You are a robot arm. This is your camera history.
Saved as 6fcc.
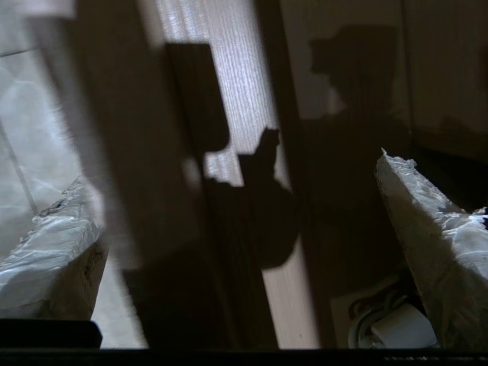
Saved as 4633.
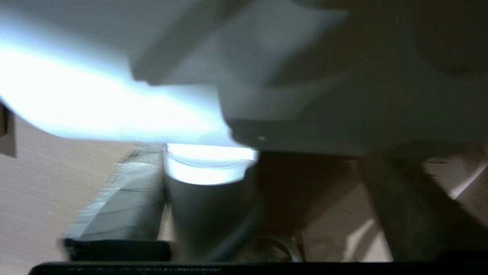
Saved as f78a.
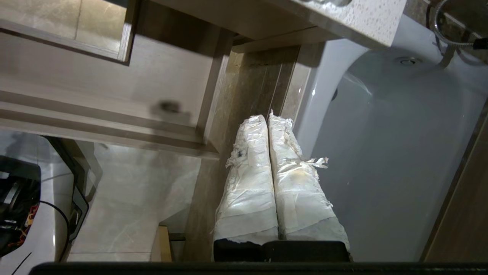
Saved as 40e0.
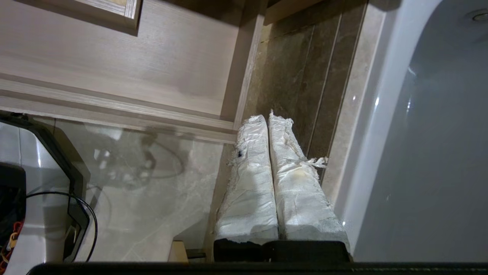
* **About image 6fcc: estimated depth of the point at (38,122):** 459 mm.
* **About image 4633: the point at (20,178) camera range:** 431 mm.
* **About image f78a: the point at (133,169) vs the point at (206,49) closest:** The point at (206,49).
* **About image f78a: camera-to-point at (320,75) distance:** 575 mm.
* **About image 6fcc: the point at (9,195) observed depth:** 475 mm.
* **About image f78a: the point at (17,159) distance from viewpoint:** 698 mm.
